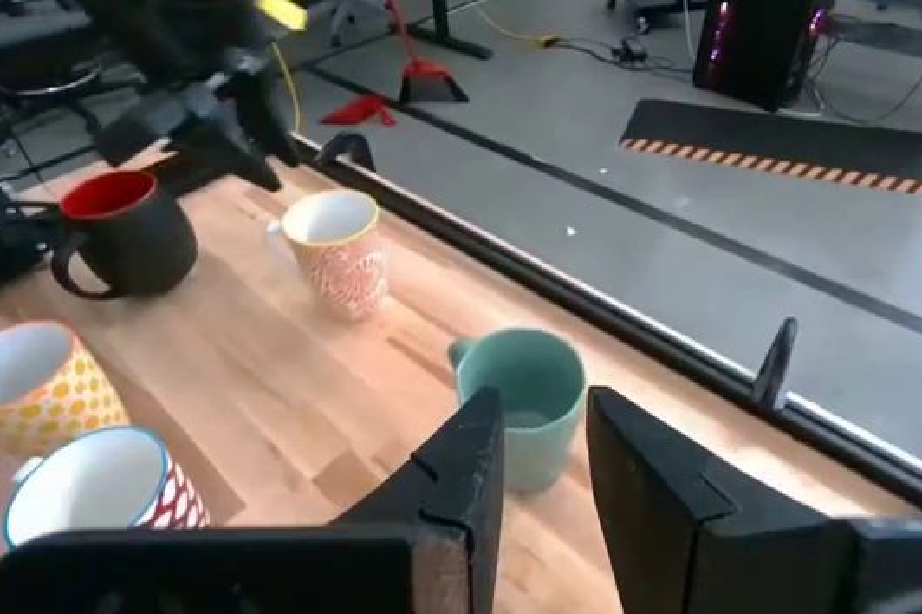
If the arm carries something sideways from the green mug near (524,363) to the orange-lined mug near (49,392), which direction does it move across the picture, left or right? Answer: left
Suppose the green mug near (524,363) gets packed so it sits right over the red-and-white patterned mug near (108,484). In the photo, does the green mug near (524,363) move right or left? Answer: left
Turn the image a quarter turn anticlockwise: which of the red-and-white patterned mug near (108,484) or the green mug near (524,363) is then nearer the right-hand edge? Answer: the red-and-white patterned mug
